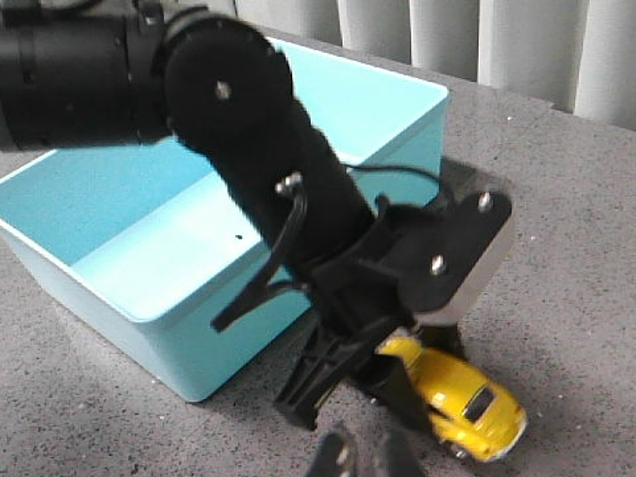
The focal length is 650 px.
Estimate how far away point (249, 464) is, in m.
0.427
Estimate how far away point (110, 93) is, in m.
0.259
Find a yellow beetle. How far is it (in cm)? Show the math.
Pixel: (477, 419)
Edge pixels: (428, 415), (475, 368)
Apparent size = √((475 − 428)² + (415 − 368)²) = 66 px
True size ≈ 3.9 cm
Depth = focal length × true size ÷ apparent size = 650 × 3.9 ÷ 66 = 38.4 cm
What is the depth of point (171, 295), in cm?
54.8
